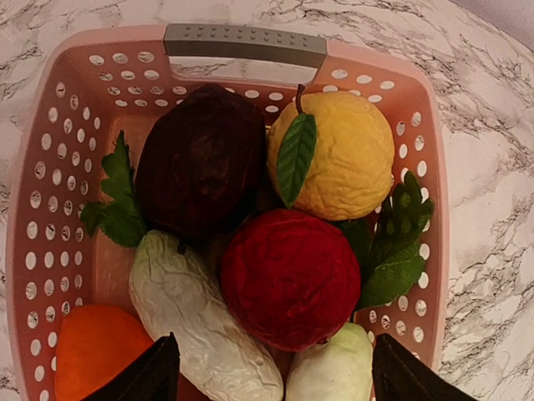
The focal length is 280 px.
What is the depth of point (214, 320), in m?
0.131
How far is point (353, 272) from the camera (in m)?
0.126
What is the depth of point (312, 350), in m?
0.146
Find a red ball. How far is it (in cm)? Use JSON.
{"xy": [288, 281], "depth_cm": 11.7}
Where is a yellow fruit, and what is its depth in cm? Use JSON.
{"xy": [343, 154], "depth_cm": 12.4}
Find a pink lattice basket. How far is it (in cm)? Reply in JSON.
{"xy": [50, 167], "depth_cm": 11.4}
